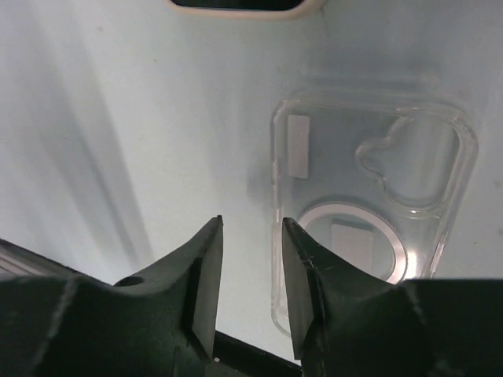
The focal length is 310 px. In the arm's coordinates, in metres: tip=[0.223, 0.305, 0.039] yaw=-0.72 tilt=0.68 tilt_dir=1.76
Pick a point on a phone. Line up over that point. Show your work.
Phone: at (285, 13)
Where the gripper would land: (274, 205)
Offset right in the image ≈ 0.009 m
Offset up in the image ≈ 0.089 m
Image right, in the arm's axes = (cos(yaw), sin(yaw)) = (cos(-0.72), sin(-0.72)) = (0.752, -0.659)
Image up, in the arm's axes = (-sin(yaw), cos(yaw)) = (0.659, 0.752)
Move = offset right × image right + offset up × image up = 0.009 × (0.752, -0.659) + 0.089 × (0.659, 0.752) = (0.065, 0.061) m
New position = tip + move = (0.223, 0.305) + (0.065, 0.061) = (0.288, 0.366) m
Length of the move = √(0.065² + 0.061²) = 0.089 m
Lined up before the move (within 0.02 m)? 0.089 ≥ 0.02, so no
